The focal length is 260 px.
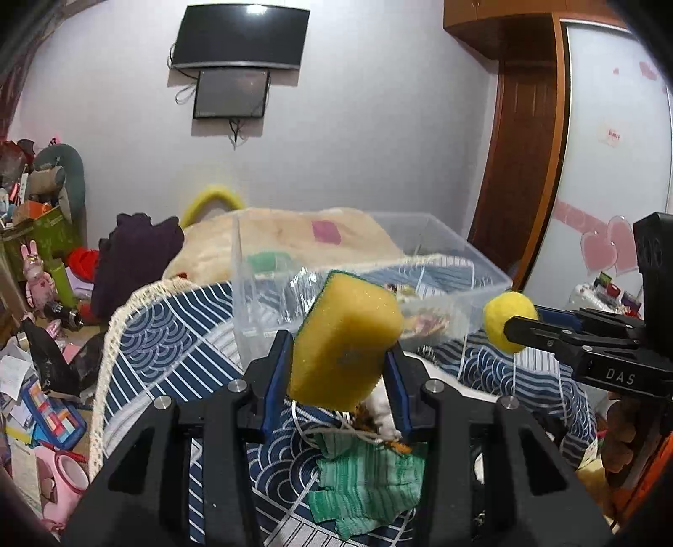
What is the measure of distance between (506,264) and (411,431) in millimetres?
2222

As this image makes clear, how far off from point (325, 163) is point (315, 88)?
1.601ft

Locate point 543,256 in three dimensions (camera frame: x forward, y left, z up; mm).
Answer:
(1046, -1095, 82)

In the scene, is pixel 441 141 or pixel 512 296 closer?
pixel 512 296

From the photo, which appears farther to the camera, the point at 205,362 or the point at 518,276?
the point at 518,276

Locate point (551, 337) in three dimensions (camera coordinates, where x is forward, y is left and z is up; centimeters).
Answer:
(11.7, -13.5, -4.1)

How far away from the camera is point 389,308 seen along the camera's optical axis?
0.102m

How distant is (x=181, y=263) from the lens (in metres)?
0.549

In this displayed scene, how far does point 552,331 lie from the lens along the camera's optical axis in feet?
0.393

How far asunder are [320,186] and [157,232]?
1.116 m

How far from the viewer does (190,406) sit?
0.218 feet

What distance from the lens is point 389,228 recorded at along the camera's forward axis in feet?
1.067

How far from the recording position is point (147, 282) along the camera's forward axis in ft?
1.698

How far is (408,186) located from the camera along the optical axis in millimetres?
1812

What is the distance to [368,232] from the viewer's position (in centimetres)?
31.8

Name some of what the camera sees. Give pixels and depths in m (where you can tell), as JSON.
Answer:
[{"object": "clear plastic bin", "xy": [475, 269]}, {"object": "beige blanket", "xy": [294, 235], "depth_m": 0.286}, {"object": "green cloth", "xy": [370, 483], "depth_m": 0.117}, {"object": "wardrobe", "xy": [525, 147], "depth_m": 1.458}, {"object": "ball", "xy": [499, 313], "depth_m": 0.161}]

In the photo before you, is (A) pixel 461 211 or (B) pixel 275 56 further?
(A) pixel 461 211

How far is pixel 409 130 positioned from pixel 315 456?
6.226 ft
